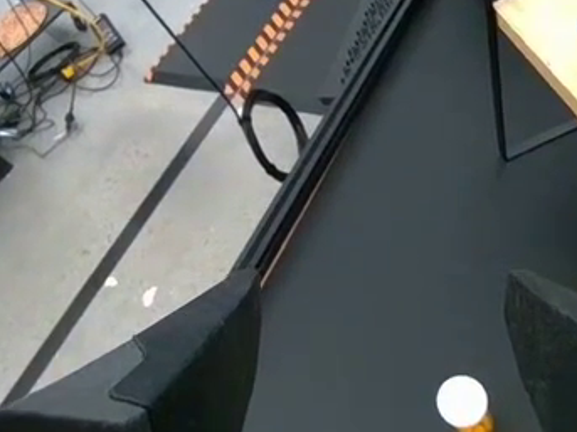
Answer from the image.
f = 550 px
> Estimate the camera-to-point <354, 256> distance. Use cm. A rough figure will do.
44 centimeters
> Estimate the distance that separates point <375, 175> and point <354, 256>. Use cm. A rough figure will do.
8 centimeters
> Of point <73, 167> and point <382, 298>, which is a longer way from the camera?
point <73, 167>
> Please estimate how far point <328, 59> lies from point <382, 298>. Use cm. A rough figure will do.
164 centimeters
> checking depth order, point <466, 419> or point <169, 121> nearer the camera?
point <466, 419>
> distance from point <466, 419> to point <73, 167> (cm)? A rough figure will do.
219 centimeters
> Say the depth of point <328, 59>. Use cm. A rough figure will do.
193 centimeters
